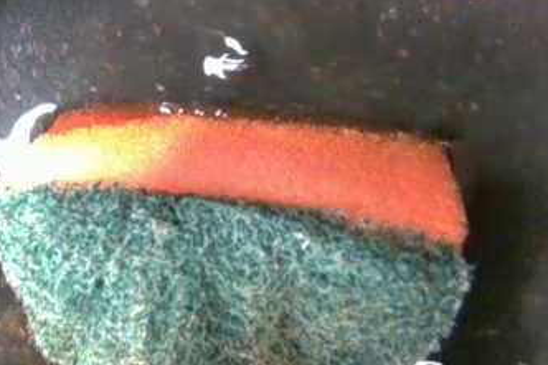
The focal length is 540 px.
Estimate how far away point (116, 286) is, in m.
0.07
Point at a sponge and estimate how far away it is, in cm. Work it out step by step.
Pixel: (235, 268)
Opposite edges: (30, 322), (451, 322)
Apparent size = 451 − 30 = 421 px
Actual size ≈ 5.6 cm
Depth = focal length × actual size ÷ apparent size = 540 × 5.6 ÷ 421 = 7.2 cm
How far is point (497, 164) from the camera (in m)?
0.08
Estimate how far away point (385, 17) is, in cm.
7.3
